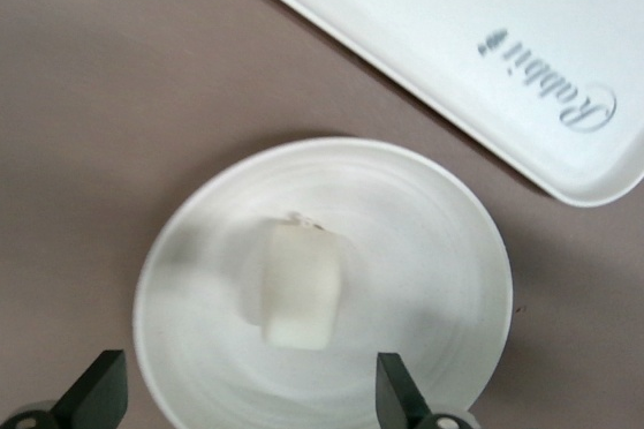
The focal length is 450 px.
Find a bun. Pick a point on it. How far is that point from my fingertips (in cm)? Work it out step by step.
Where the fingertips would meet: at (250, 380), depth ≈ 16.4 cm
Bun: at (301, 296), depth ≈ 23.0 cm
Ahead = object depth − fingertip depth = 23.0 − 16.4 = 6.6 cm
Right of the fingertips ≈ 2.2 cm
Down from the fingertips ≈ -1.8 cm
Straight-line distance = √(ahead² + right² + down²) = √(6.6² + 2.2² + (-1.8)²) = 7.2 cm
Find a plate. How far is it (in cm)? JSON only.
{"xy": [425, 277], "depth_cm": 25.6}
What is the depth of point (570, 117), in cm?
23.8
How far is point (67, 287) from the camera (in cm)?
24.5
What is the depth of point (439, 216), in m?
0.239
